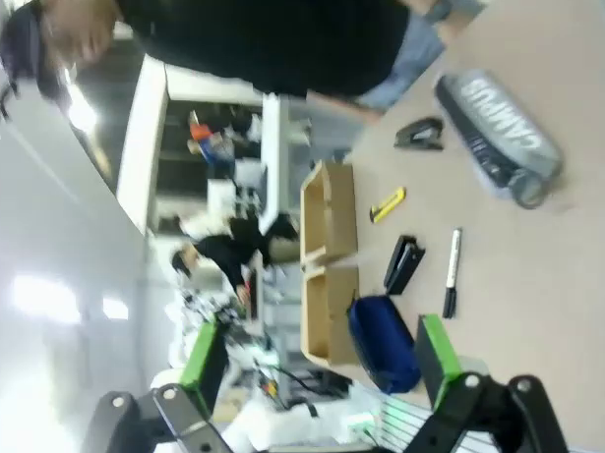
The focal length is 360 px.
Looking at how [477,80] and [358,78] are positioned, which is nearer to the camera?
[477,80]

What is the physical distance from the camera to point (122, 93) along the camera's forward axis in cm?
480.6

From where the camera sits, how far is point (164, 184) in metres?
5.352

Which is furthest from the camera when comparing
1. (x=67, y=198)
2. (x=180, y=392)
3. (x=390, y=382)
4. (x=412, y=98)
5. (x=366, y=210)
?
(x=67, y=198)

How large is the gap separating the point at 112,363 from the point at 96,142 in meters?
3.225

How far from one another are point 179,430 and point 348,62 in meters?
0.696

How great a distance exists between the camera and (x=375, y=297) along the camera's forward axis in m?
0.692

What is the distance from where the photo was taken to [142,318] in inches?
197.40

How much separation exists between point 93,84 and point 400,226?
5745 millimetres

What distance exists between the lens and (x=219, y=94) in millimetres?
5314

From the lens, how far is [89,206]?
3.005 meters

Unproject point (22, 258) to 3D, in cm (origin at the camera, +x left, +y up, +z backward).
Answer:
(182.4, -20.2, -180.3)

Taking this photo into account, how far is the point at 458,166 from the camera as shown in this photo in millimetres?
503

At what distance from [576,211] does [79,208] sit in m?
3.396

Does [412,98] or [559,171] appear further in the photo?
[412,98]

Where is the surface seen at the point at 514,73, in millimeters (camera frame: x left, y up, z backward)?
(-279, 203, -379)

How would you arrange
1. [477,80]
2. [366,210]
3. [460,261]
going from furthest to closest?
[366,210] → [460,261] → [477,80]

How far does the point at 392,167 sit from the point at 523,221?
36.3 cm

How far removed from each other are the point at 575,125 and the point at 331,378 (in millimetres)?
2917

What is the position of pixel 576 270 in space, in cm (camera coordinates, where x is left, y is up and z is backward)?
(-28.9, -4.5, -29.4)

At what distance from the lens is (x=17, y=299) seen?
5.601 ft

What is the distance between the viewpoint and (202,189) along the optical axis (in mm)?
5515

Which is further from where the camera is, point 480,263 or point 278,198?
point 278,198
